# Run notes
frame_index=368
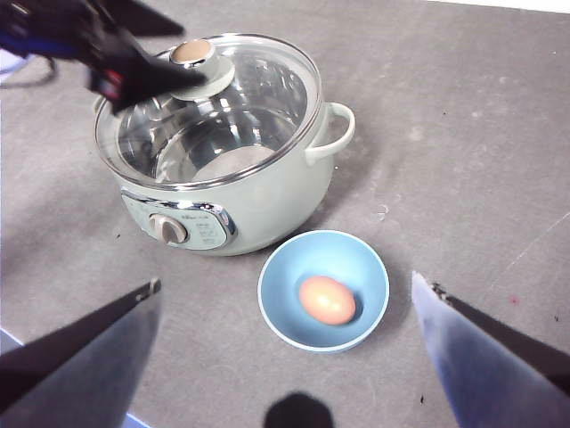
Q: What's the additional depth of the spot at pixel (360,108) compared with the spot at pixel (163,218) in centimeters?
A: about 20.5 cm
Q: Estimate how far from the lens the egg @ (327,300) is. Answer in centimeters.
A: about 37.8 cm
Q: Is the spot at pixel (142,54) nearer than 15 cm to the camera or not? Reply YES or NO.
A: NO
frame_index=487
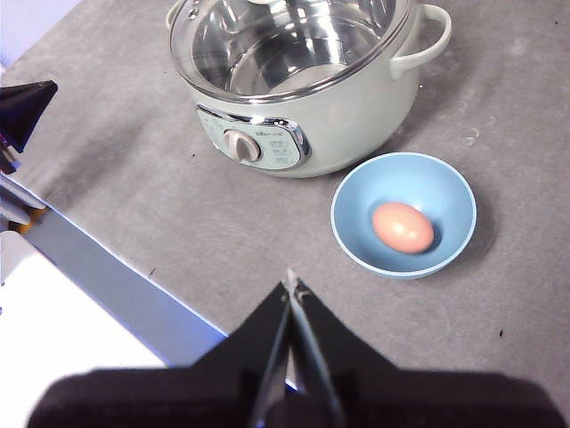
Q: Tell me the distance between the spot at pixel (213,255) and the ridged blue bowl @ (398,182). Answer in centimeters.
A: about 20.8 cm
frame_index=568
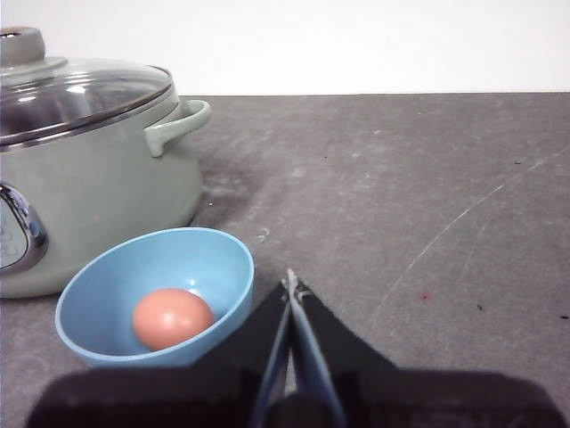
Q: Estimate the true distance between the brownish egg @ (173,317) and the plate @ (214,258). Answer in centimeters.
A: about 5.9 cm
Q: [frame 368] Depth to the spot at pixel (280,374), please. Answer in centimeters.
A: about 37.8 cm
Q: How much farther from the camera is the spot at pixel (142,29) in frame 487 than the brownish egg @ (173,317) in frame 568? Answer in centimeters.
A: 42.1 cm
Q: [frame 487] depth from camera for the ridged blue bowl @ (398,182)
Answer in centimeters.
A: about 39.0 cm
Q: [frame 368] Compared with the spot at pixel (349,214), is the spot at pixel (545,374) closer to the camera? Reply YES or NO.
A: YES
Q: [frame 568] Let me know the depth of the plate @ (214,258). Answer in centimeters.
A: about 30.1 cm
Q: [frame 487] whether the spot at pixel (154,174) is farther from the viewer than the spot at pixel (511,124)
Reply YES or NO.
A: YES
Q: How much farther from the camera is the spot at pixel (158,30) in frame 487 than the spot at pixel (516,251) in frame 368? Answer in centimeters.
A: 24.5 cm
